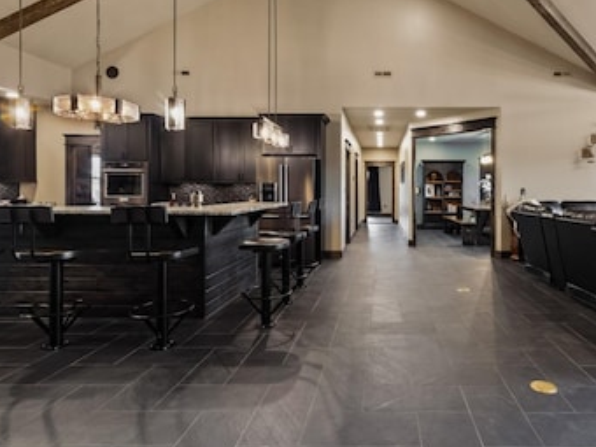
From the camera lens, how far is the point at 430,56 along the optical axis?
6769 millimetres

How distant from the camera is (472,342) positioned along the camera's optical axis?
10.1 ft

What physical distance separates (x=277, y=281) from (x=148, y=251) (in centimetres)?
239

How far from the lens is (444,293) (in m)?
4.55

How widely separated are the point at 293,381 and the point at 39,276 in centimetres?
287

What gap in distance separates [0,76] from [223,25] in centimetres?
317

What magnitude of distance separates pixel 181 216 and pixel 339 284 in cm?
214

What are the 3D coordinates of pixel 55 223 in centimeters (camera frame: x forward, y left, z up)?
(423, 205, 2)

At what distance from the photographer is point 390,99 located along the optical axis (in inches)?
274

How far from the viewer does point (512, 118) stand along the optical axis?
666 cm

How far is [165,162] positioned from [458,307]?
18.1 feet

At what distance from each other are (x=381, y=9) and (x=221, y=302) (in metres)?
5.45

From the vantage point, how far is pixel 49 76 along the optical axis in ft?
24.8

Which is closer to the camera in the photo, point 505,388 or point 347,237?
point 505,388

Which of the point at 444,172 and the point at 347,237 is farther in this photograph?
the point at 444,172

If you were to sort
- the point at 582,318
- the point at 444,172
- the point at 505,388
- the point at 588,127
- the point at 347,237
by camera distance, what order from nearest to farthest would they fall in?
1. the point at 505,388
2. the point at 582,318
3. the point at 588,127
4. the point at 347,237
5. the point at 444,172

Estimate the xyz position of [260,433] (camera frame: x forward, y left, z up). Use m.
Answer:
(2.15, 0.15, -0.99)

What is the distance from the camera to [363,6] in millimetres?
6904

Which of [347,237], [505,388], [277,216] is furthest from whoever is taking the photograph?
[347,237]

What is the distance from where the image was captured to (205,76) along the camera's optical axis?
7463 mm

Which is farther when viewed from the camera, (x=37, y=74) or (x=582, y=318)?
(x=37, y=74)

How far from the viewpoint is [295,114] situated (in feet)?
22.9

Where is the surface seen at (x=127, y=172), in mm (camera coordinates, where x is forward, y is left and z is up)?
(7528, 2647, 857)
